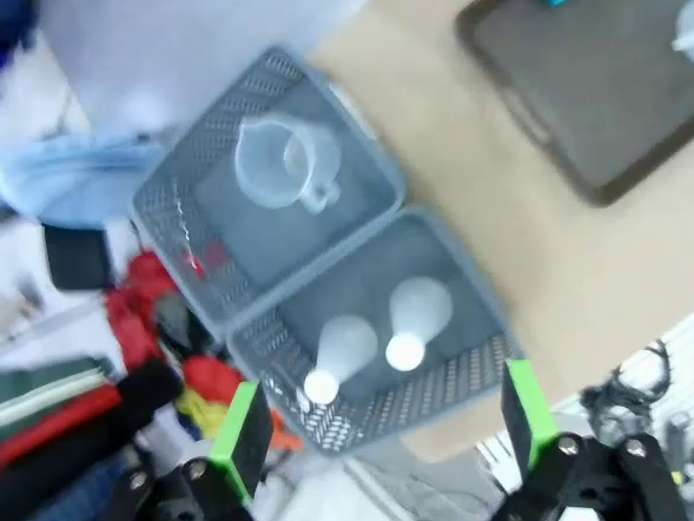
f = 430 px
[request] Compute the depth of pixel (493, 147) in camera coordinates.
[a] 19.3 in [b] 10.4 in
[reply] [a] 19.3 in
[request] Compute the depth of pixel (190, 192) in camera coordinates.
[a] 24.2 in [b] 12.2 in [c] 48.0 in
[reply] [a] 24.2 in
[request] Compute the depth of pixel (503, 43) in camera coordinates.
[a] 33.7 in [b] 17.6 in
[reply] [b] 17.6 in
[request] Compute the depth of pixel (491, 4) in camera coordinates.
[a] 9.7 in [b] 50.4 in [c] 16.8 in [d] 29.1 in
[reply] [c] 16.8 in
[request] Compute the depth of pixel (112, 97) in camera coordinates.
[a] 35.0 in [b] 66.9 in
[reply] [b] 66.9 in
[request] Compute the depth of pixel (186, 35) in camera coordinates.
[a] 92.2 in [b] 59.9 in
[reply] [b] 59.9 in
